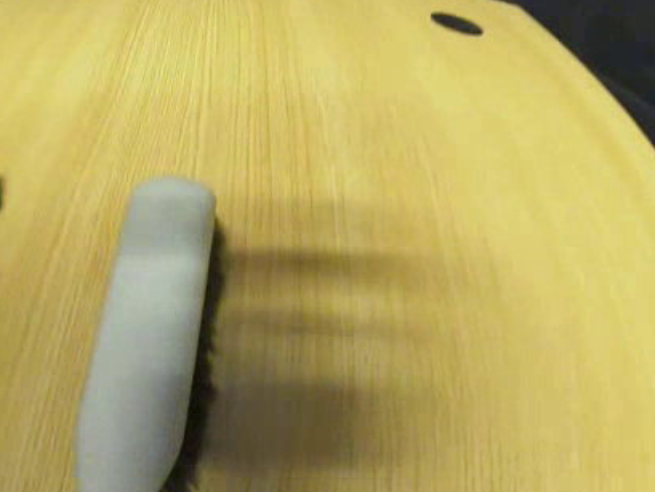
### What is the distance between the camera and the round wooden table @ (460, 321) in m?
Looks like 0.227 m.

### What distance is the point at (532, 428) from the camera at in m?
The point at (532, 428) sits about 0.202 m away.

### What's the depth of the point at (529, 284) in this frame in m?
The depth is 0.249 m.

